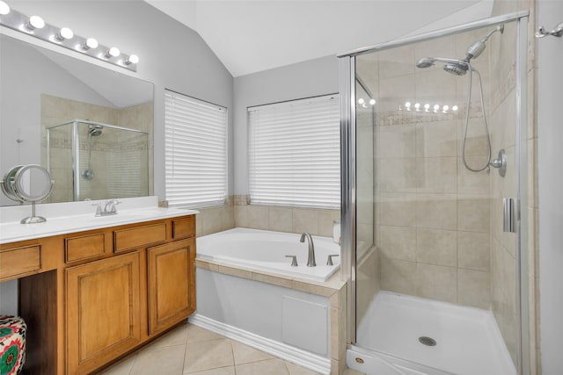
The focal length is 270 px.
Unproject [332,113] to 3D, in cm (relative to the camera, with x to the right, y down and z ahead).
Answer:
(51, -75, 277)

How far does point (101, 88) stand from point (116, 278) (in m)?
1.43

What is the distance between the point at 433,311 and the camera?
1.77 metres

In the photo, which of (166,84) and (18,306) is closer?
(18,306)

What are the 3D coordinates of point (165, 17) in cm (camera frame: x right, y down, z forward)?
(-107, -158, 253)

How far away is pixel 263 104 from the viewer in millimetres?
3123

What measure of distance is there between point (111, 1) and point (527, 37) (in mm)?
2725

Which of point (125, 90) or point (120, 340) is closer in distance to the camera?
point (120, 340)

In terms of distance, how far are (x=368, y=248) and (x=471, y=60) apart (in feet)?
4.20

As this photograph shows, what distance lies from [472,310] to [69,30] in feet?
10.6

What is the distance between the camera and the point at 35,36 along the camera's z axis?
5.76 feet

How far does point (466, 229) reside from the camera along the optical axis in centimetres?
170

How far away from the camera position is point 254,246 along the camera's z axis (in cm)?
288

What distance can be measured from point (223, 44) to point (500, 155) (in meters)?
2.70

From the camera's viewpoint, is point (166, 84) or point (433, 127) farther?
point (166, 84)

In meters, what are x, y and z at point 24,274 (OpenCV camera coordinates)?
(-1.21, 0.41, 1.29)

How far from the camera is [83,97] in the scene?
197cm

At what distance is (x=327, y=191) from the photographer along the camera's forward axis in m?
2.82

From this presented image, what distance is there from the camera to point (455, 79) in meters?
1.64

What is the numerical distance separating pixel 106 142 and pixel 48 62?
1.96 feet

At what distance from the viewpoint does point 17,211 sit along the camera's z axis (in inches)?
64.3
